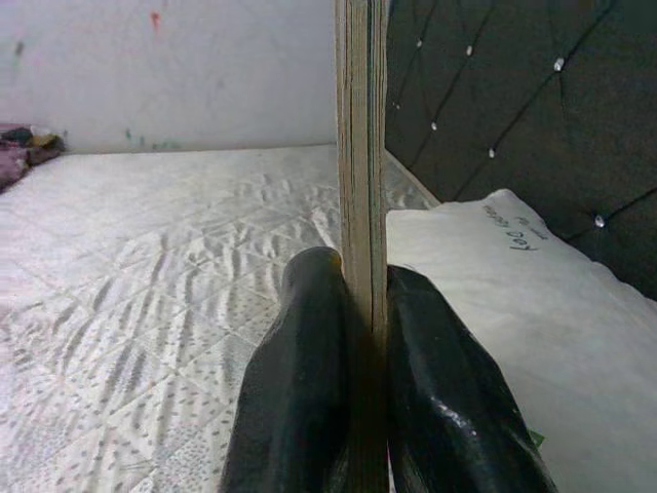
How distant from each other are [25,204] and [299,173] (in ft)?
2.270

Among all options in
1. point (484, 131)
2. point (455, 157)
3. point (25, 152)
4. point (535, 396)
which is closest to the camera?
point (535, 396)

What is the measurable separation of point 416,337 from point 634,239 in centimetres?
58.8

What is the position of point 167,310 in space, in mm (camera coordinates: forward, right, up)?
(675, -264, -104)

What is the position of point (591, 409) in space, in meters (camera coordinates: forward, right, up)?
(0.337, 0.211, -0.132)

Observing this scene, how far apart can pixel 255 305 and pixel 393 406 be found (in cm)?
64.1

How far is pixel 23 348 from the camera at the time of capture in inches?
23.51

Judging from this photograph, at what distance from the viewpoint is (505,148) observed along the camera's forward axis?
766mm

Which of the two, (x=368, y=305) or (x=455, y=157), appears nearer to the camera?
(x=368, y=305)

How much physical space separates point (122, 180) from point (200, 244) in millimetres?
475

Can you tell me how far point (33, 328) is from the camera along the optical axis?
63.5 cm

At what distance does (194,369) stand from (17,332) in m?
0.293

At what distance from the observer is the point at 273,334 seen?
69mm

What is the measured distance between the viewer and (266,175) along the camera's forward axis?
120.4 centimetres

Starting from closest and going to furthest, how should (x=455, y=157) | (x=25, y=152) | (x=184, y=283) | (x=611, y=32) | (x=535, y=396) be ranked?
(x=535, y=396)
(x=611, y=32)
(x=184, y=283)
(x=455, y=157)
(x=25, y=152)

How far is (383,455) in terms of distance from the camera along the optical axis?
8.0 cm

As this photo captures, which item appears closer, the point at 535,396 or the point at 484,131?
the point at 535,396

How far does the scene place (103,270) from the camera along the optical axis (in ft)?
2.538

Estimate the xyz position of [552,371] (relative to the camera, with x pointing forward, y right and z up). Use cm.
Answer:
(36.7, 19.5, -11.0)

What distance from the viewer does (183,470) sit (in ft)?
1.454

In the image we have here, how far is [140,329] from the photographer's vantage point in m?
0.637

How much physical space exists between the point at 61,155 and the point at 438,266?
133.0 cm

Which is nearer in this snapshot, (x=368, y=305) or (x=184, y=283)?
(x=368, y=305)
